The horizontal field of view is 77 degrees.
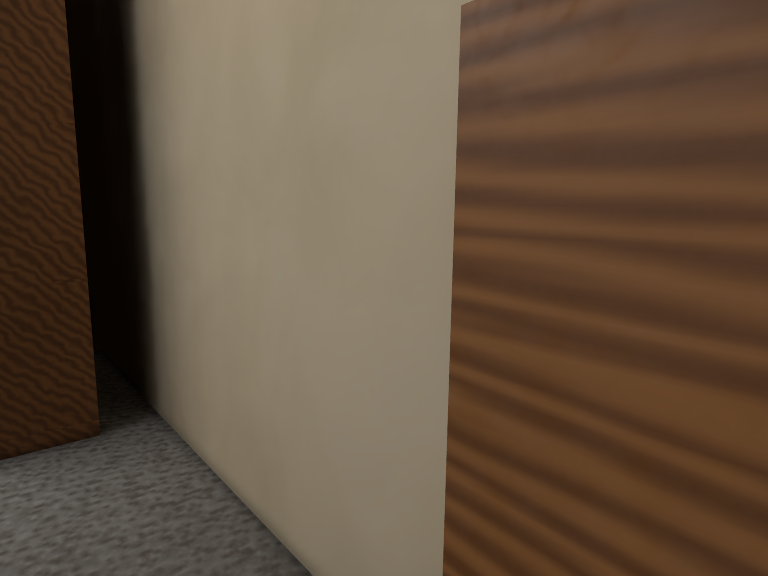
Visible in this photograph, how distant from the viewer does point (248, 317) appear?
3.292 ft

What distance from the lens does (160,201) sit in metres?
1.381

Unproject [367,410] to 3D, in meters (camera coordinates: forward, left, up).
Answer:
(0.718, 0.024, -0.181)

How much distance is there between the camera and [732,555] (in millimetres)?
322

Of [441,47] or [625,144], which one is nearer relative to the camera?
[625,144]

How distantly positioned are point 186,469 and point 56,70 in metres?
1.091

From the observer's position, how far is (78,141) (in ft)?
7.308

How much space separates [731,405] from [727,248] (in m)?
0.102

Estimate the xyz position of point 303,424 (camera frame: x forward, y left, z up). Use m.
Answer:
(0.868, 0.144, -0.244)

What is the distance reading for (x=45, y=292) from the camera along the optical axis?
1308 millimetres

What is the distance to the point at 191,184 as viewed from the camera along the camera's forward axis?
1183 mm

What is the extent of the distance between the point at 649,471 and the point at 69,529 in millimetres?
1136

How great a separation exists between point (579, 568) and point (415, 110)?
502 mm

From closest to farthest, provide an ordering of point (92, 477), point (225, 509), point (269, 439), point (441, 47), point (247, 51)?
point (441, 47) → point (247, 51) → point (269, 439) → point (225, 509) → point (92, 477)

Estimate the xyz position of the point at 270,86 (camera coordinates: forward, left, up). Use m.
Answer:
(0.849, 0.199, 0.352)

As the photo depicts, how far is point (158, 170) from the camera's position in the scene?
137.0 cm

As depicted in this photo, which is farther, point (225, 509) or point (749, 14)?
point (225, 509)

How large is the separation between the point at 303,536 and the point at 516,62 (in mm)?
862

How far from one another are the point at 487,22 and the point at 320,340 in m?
0.528

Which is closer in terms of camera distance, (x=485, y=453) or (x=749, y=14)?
(x=749, y=14)

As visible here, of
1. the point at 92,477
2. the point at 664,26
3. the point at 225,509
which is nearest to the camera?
the point at 664,26

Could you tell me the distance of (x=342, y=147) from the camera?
2.318 ft

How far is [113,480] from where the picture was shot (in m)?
1.199
